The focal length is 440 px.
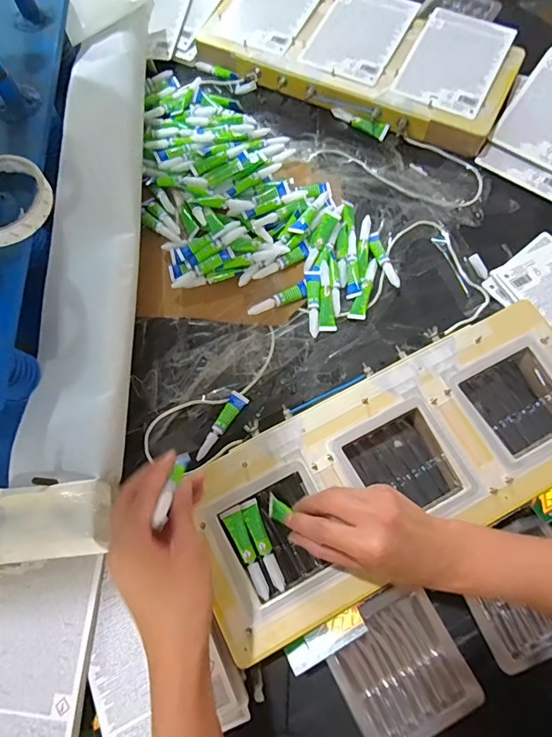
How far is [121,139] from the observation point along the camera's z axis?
0.482 metres

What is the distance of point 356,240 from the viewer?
526 mm

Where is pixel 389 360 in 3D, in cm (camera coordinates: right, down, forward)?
(12.6, -0.9, 49.0)

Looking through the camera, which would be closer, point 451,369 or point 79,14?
point 451,369

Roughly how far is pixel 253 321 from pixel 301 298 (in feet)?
0.202

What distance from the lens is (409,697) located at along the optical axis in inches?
14.98

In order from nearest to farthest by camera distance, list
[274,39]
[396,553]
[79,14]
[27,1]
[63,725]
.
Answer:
[396,553] < [63,725] < [27,1] < [79,14] < [274,39]

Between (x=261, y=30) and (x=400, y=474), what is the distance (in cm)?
61.9

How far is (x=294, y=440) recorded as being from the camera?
43.1 centimetres

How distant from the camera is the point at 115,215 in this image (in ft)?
1.492

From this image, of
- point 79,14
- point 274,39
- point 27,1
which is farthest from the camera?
point 274,39

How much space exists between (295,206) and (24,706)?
0.563m

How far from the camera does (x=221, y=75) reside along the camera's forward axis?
0.629 meters

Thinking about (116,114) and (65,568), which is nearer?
(65,568)

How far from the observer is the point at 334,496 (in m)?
0.347

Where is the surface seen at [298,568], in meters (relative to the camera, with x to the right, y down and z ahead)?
(0.020, 0.182, 0.403)

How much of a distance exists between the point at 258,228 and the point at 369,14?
0.375 m

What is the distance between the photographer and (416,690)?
0.382 m

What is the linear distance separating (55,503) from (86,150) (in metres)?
0.352

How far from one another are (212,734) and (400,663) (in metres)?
0.189

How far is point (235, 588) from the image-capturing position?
15.39 inches

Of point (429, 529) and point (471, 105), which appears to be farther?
point (471, 105)

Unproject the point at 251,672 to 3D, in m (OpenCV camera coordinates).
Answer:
(-0.023, 0.277, 0.403)
